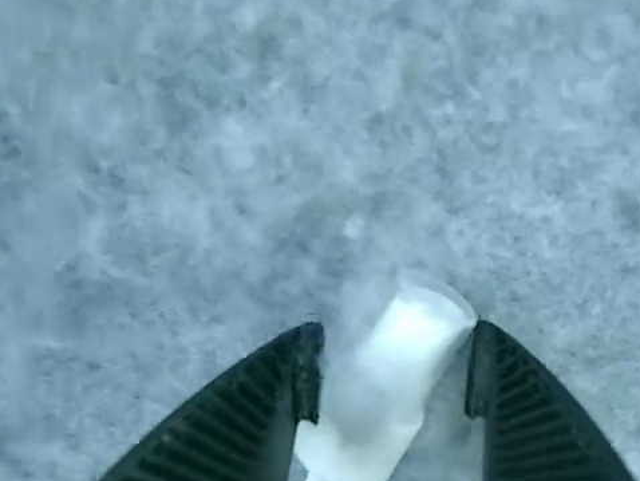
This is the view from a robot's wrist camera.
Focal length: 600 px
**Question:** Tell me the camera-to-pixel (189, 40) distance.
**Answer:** 10.4 centimeters

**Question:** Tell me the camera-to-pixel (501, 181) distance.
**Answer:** 11.0 centimeters

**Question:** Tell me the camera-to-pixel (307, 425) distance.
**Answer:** 12.6 centimeters

